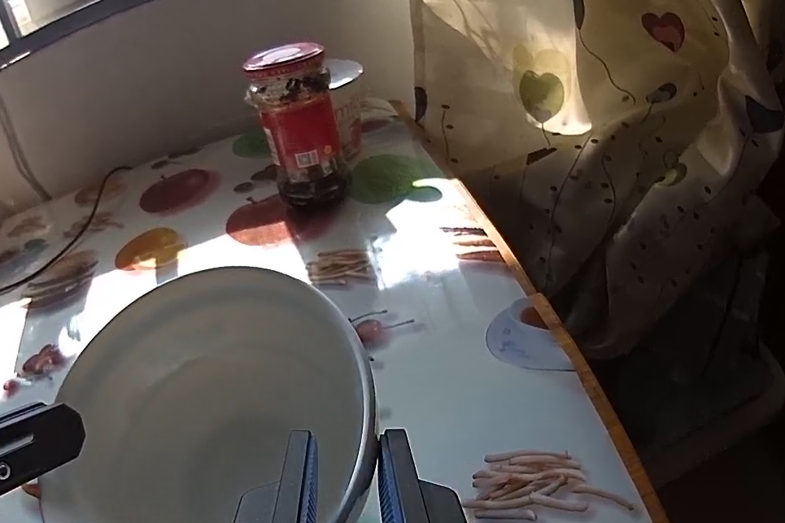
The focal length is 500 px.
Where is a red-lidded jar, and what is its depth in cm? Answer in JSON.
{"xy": [289, 76], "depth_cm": 34.1}
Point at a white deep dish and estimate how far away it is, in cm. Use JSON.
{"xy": [189, 392], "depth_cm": 16.4}
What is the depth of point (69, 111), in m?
0.537
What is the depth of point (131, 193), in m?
0.536
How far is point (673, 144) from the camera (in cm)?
40.5
